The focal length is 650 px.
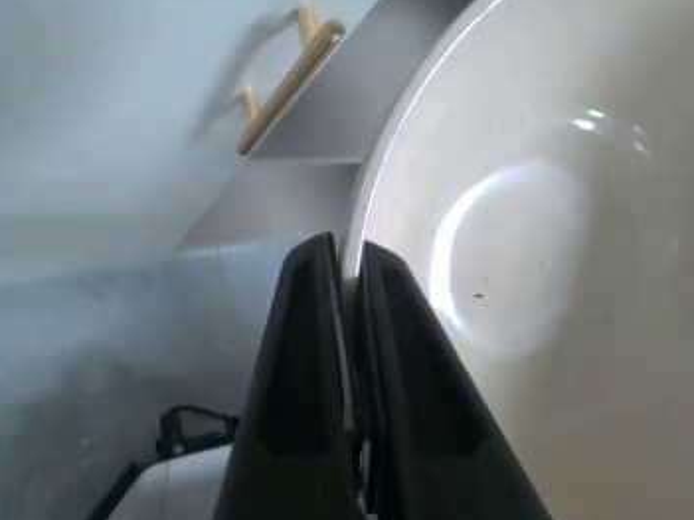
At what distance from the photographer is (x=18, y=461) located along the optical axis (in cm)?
79.4

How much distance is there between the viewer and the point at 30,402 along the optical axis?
818mm

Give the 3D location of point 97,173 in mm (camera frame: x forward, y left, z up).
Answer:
(487, 194, 67)

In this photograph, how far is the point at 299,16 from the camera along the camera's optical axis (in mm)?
330

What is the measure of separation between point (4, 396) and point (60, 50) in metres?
0.65

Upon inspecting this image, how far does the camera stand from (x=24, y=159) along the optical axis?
0.43 m

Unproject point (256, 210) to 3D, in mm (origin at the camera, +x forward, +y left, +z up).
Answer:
(906, 130, 69)

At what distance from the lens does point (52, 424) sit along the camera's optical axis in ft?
2.71

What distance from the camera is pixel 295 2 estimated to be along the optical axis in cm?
32.4

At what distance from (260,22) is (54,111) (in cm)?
13.9

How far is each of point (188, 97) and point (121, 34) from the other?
0.09m

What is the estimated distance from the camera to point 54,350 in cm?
84.7

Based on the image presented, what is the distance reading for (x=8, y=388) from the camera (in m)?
0.81

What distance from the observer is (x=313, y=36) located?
33.3 centimetres

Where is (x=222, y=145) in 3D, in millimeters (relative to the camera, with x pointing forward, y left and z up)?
(496, 97, 88)

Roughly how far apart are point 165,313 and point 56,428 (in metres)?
0.22

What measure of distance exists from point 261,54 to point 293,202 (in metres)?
0.57

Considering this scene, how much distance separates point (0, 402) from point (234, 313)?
1.164 ft

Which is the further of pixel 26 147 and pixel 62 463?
pixel 62 463
